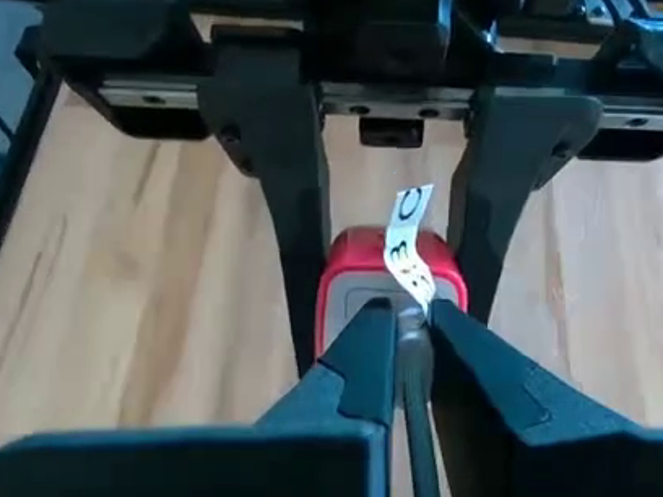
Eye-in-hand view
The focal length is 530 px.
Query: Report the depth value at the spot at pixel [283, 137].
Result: 12.4 cm from the camera.
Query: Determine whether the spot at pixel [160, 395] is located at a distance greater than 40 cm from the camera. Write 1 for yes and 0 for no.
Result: 0
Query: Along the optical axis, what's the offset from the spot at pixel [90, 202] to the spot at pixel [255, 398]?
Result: Roughly -4.8 cm.
